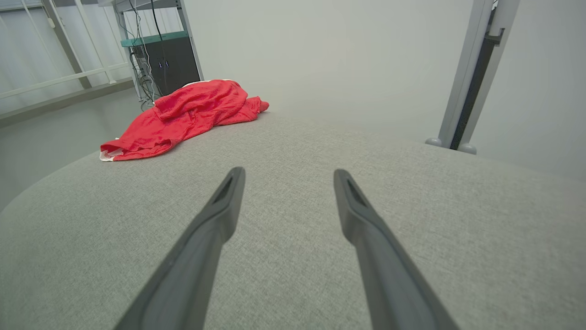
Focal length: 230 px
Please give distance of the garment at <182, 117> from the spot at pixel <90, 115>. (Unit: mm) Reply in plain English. I get 2367 mm.
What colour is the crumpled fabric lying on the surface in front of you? The crumpled fabric is red.
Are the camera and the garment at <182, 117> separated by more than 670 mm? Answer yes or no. no
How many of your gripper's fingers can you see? I can see two of my gripper's fingers.
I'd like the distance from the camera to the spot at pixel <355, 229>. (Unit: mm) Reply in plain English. Approximately 79 mm.
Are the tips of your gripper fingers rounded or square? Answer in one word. Rounded
